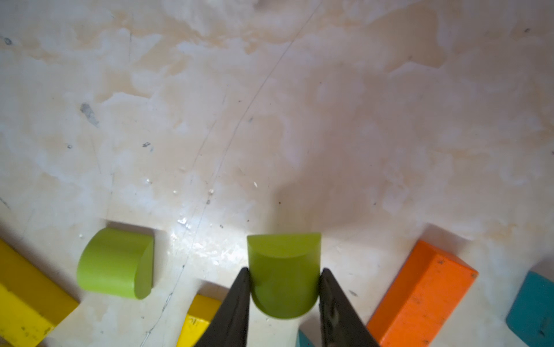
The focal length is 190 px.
**From the camera, which is not to the left of the other, the lime-green block located at (284, 253) or the orange block located at (420, 295)?**
the orange block

**If every pixel's x is replaced by the image width minus x, which side of the orange block located at (420, 295) does the lime-green block located at (284, 253) land on, left or right?**
right

